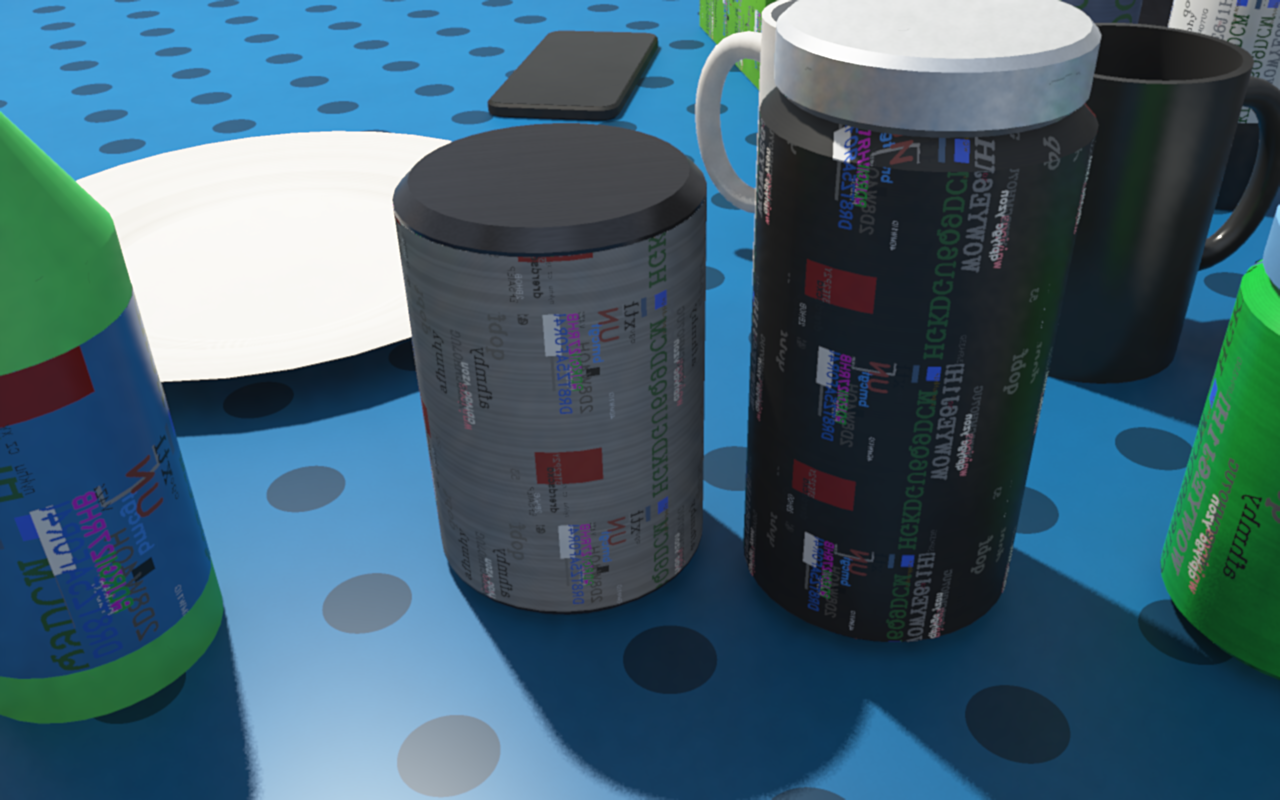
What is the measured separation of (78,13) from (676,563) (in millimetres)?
780

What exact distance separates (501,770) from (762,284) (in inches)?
4.90

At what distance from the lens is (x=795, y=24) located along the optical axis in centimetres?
23.0

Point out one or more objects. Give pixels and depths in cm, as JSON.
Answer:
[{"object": "phone", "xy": [576, 76], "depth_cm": 67.1}, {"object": "can", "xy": [560, 358], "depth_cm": 25.3}]

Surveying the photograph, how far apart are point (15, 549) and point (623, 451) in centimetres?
13.4

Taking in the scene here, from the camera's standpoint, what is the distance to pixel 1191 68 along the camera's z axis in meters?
0.38

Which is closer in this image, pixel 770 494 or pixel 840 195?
pixel 840 195

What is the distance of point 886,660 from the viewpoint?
0.28 meters

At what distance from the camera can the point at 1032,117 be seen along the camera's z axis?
215 millimetres

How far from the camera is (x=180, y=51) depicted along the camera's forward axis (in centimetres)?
76.4

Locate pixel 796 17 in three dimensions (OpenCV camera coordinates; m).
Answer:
(0.032, -0.079, 0.235)

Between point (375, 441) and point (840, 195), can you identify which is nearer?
point (840, 195)

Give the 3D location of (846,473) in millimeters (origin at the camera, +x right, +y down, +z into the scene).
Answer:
(47, 17, 257)

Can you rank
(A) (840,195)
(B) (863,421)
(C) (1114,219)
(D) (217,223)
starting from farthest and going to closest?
(D) (217,223), (C) (1114,219), (B) (863,421), (A) (840,195)

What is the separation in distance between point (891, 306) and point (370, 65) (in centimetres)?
57.7

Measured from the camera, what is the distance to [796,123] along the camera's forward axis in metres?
0.23

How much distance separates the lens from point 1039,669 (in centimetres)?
28.0

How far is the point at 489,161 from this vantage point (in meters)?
0.27
